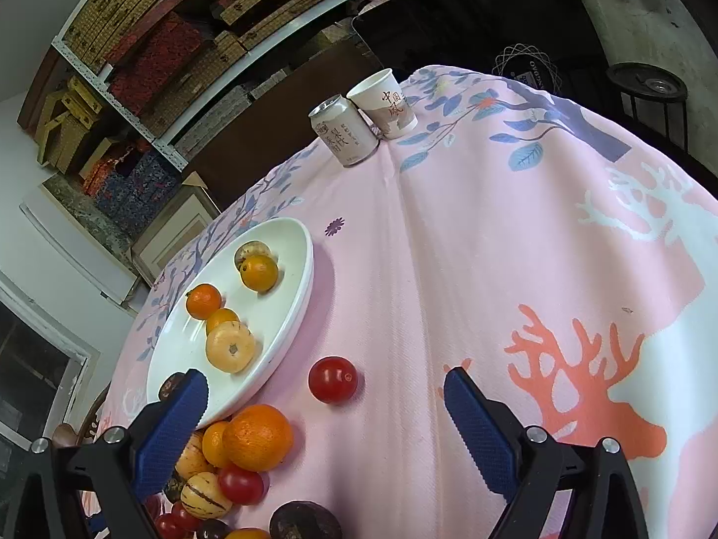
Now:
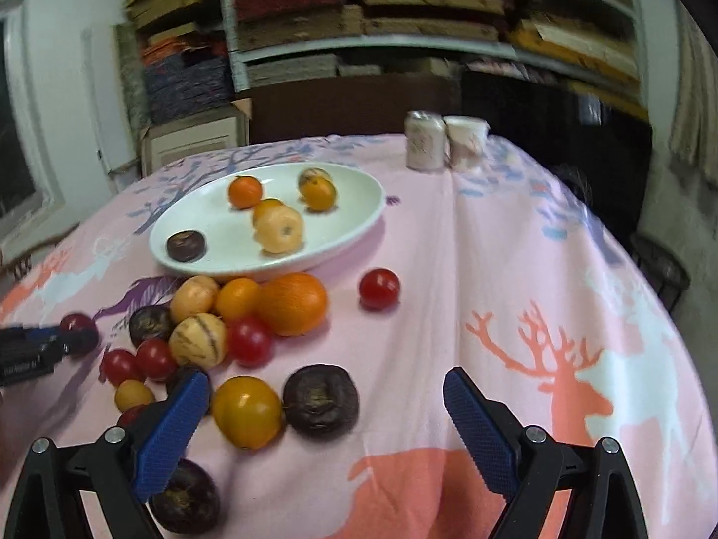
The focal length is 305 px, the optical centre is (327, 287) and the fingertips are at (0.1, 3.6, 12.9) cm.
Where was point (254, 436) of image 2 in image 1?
out of view
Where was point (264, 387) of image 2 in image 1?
[255, 533]
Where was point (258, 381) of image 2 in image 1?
[247, 531]
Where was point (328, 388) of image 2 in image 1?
[300, 527]
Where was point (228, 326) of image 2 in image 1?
[220, 477]
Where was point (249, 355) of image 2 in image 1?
[246, 497]
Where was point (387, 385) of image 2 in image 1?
[366, 496]
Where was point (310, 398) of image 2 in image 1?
[291, 538]
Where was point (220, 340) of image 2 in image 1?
[217, 493]
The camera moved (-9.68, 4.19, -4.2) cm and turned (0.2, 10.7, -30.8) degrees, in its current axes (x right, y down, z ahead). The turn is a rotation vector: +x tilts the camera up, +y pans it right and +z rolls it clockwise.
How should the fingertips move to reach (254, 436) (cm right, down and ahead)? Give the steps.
Same point in image 1: out of view, so can't triangulate
Depth by eye: about 13.3 cm
Right of the camera: about -3.6 cm
Down from the camera: about 7.3 cm
From the fingertips = (right, down, depth) - fingertips = (-3.6, 7.3, 13.3) - (0.1, 3.6, 12.9) = (-3.7, 3.7, 0.4) cm
Is that point where the fingertips would close? no
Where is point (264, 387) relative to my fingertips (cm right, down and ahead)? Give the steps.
Same point in image 1: (255, 533)
Lens distortion: too large to triangulate
Depth by eye: about 14.7 cm
Right of the camera: about -3.2 cm
Down from the camera: about 5.1 cm
From the fingertips = (right, down, depth) - fingertips = (-3.2, 5.1, 14.7) - (0.1, 3.6, 12.9) = (-3.3, 1.5, 1.8) cm
Is that point where the fingertips would close? no
